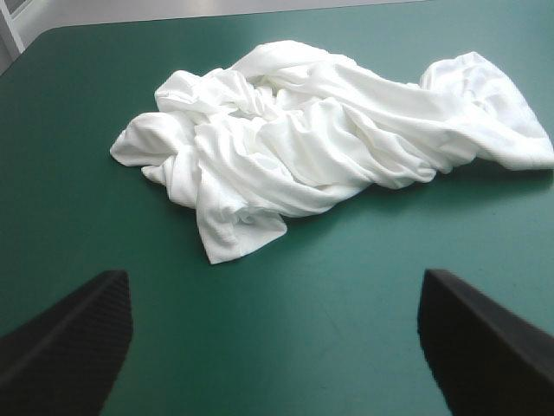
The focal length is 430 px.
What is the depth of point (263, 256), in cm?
29.2
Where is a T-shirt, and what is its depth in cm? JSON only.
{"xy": [329, 139], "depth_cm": 33.2}
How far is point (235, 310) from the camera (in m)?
0.261
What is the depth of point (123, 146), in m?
0.379
